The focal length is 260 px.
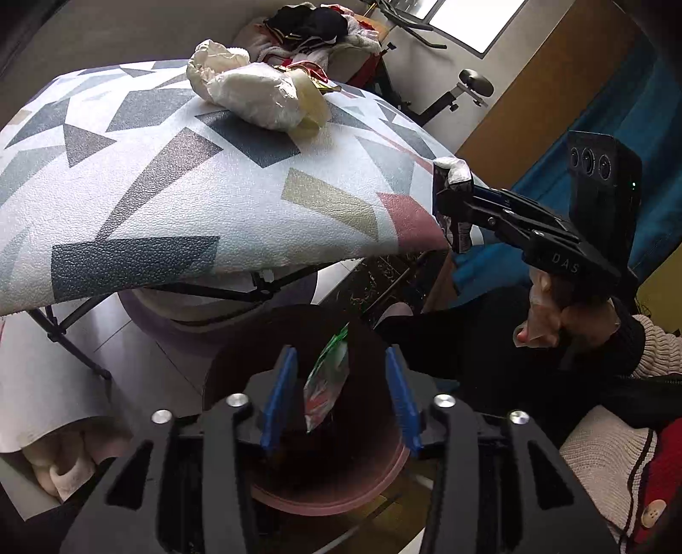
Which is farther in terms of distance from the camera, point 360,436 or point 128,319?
point 128,319

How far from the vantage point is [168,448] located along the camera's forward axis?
5.2cm

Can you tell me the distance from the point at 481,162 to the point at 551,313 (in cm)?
102.0

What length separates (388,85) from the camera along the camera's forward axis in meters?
1.166

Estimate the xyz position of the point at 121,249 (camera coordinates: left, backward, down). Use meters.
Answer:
(0.126, -0.112, -0.019)

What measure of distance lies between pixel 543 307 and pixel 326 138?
0.295 meters

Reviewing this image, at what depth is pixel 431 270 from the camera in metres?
1.108

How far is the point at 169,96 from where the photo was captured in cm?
22.2

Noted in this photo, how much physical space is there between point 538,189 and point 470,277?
0.480 metres

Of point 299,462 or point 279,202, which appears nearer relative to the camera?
point 279,202

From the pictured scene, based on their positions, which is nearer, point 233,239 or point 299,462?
point 233,239

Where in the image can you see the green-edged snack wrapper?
(326, 386)

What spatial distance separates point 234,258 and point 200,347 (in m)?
0.485

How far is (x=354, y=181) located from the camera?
0.810ft

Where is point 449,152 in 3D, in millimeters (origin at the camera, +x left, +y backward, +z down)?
(-267, -541, -316)

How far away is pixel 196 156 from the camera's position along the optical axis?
0.176 metres

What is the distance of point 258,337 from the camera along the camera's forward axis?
1.001 feet

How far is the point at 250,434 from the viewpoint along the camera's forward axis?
0.066 metres

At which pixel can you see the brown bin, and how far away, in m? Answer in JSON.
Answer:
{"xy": [299, 494], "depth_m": 0.224}
